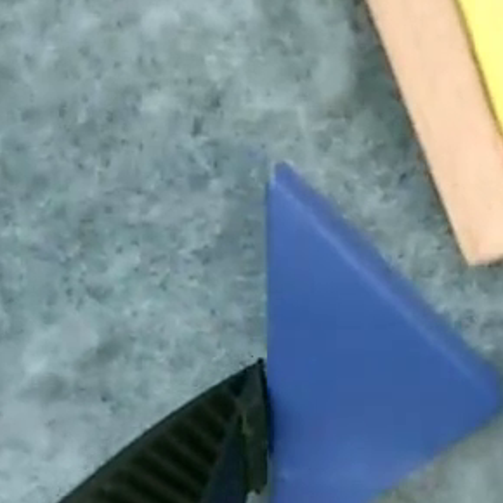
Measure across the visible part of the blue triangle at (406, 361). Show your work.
Physical size: about 3.3 cm
Edge pixels: (266, 363), (486, 360)
Size in the image = sqrt((486 - 266)^2 + (363 - 360)^2) = 220 px
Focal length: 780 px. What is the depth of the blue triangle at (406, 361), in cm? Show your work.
Depth = focal length * physical size / size in the image = 780 * 3.3 / 220 = 11.7 cm
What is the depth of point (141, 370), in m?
0.12
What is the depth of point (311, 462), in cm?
12.2
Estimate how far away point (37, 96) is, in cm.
10.6
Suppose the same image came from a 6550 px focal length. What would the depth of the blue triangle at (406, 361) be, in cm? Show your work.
Depth = focal length * physical size / size in the image = 6550 * 3.3 / 220 = 98.2 cm
